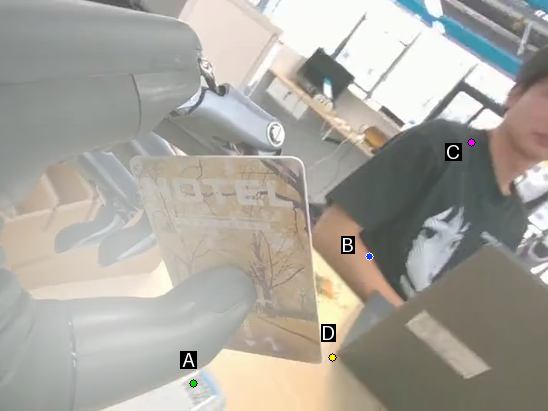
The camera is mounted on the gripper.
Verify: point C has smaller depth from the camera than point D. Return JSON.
{"result": false}

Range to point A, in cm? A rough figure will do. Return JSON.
{"result_cm": 27}

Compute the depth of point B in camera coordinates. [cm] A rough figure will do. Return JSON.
{"result_cm": 73}

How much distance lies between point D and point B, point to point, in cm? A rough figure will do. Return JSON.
{"result_cm": 33}

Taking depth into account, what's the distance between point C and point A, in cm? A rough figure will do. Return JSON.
{"result_cm": 66}

